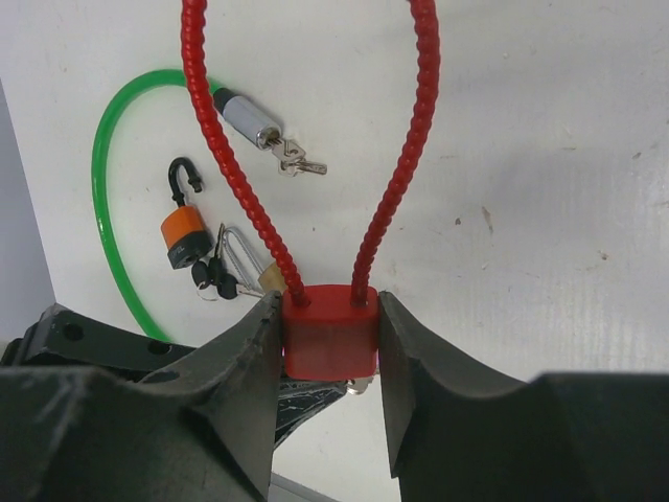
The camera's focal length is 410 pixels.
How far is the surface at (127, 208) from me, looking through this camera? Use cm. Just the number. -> 42.2
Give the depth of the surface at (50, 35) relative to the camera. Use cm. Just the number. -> 43.3
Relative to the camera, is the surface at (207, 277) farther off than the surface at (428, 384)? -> Yes.
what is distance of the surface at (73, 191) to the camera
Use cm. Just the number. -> 48.1
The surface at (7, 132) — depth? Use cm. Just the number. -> 59.1
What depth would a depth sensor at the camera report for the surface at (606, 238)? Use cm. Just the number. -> 19.1
